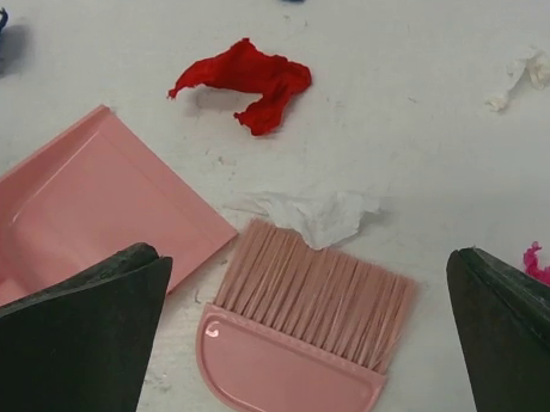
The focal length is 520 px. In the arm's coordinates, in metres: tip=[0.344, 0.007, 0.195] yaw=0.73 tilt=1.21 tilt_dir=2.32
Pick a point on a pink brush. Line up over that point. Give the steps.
Pink brush: pixel (306, 313)
Spot straight below the gripper: (325, 322)
Error right in the picture ≈ -0.012 m
Error up in the picture ≈ 0.005 m
Picture right, in the arm's axes = (cos(yaw), sin(yaw)) = (cos(0.73), sin(0.73)) = (0.745, 0.667)
Picture up, in the arm's axes = (-sin(yaw), cos(yaw)) = (-0.667, 0.745)
Move = error right * picture right + error up * picture up = -0.012 * (0.745, 0.667) + 0.005 * (-0.667, 0.745) = (-0.012, -0.004) m
Goal = tip + move = (0.344, 0.007) + (-0.012, -0.004) = (0.332, 0.003) m
Distance to move = sqrt((-0.012)^2 + (-0.004)^2) = 0.013 m
Lined up before the move (within 0.02 m)? 0.013 < 0.02, so yes
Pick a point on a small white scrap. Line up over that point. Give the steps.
Small white scrap: pixel (532, 65)
Spot straight below the gripper: (325, 322)
Error right in the picture ≈ 0.150 m
Error up in the picture ≈ 0.176 m
Picture right, in the arm's axes = (cos(yaw), sin(yaw)) = (cos(0.73), sin(0.73)) = (0.745, 0.667)
Picture up, in the arm's axes = (-sin(yaw), cos(yaw)) = (-0.667, 0.745)
Move = error right * picture right + error up * picture up = 0.150 * (0.745, 0.667) + 0.176 * (-0.667, 0.745) = (-0.006, 0.231) m
Goal = tip + move = (0.344, 0.007) + (-0.006, 0.231) = (0.338, 0.238) m
Distance to move = sqrt((-0.006)^2 + 0.231^2) = 0.231 m
Lined up before the move (within 0.02 m)? 0.231 >= 0.02, so no
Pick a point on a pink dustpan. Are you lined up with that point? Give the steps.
Pink dustpan: pixel (92, 198)
Spot straight below the gripper: (325, 322)
Error right in the picture ≈ -0.163 m
Error up in the picture ≈ 0.085 m
Picture right, in the arm's axes = (cos(yaw), sin(yaw)) = (cos(0.73), sin(0.73)) = (0.745, 0.667)
Picture up, in the arm's axes = (-sin(yaw), cos(yaw)) = (-0.667, 0.745)
Move = error right * picture right + error up * picture up = -0.163 * (0.745, 0.667) + 0.085 * (-0.667, 0.745) = (-0.178, -0.045) m
Goal = tip + move = (0.344, 0.007) + (-0.178, -0.045) = (0.166, -0.038) m
Distance to move = sqrt((-0.178)^2 + (-0.045)^2) = 0.184 m
Lined up (within 0.02 m)? 0.184 >= 0.02, so no
